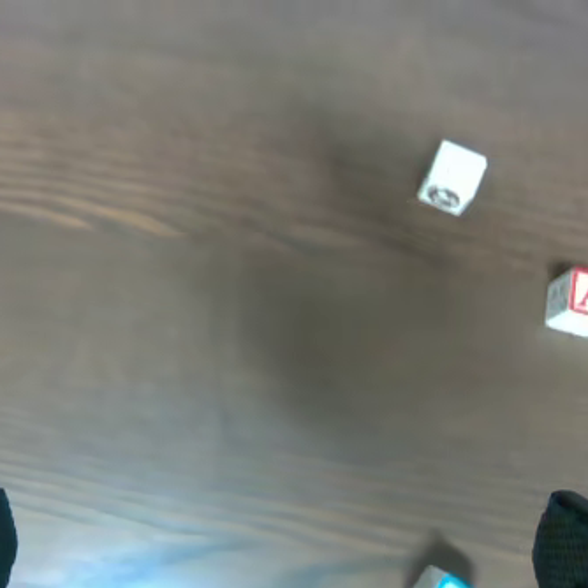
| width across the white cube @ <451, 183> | 3.1cm. |
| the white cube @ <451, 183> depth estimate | 36.4cm. |
